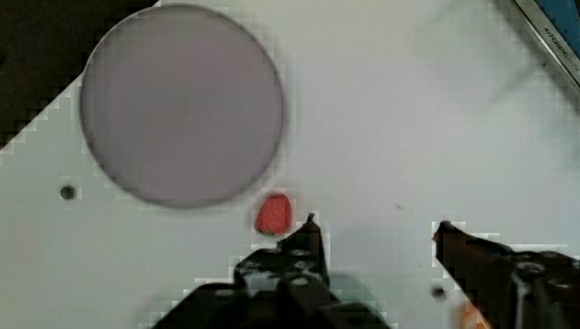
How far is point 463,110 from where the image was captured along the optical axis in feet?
1.757

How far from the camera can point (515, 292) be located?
12.2cm

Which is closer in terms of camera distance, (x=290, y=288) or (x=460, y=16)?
(x=290, y=288)

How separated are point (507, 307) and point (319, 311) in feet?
0.230

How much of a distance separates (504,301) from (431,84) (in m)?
0.445

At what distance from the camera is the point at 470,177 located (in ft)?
1.748

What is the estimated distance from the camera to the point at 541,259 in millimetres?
127

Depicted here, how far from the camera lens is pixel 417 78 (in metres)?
0.537

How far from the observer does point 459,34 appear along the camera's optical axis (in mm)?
538

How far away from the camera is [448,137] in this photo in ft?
1.755

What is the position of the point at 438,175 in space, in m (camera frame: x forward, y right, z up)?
(0.534, 0.182, -0.014)

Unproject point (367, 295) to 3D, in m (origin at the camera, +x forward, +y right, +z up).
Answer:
(0.529, 0.094, -0.160)

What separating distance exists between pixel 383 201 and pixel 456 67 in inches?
7.48

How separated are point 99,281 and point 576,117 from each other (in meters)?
0.617

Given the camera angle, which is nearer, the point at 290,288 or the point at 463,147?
the point at 290,288

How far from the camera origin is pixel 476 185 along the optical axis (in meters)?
0.533
